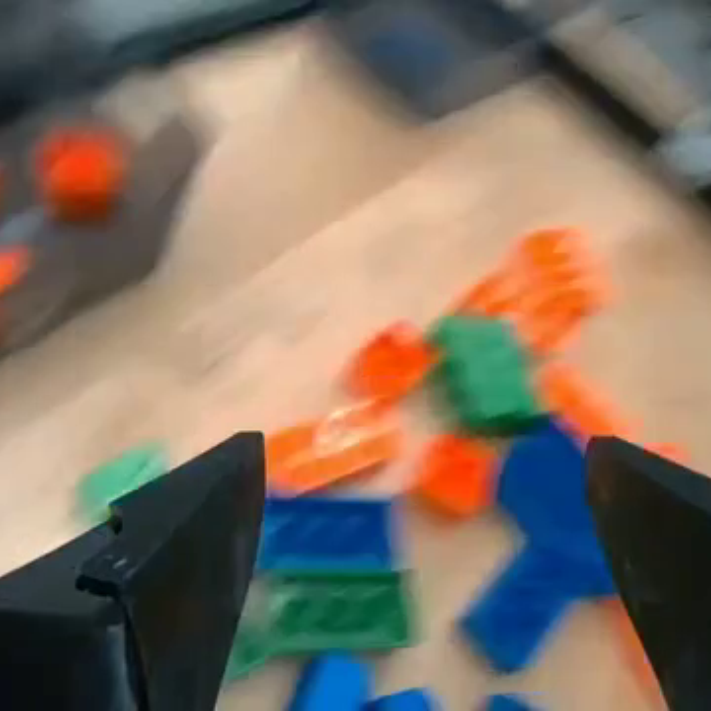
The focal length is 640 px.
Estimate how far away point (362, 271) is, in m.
0.40
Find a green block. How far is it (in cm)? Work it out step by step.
Location: (137, 467)
Opposite edges: (80, 508), (160, 448)
Span in the image = √((160 − 80)² + (508 − 448)²) = 100 px
Physical span ≈ 3.8 cm
Depth = focal length × physical span ÷ span in the image = 640 × 3.8 ÷ 100 = 24.3 cm
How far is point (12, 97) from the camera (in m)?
0.34
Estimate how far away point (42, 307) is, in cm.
27.5
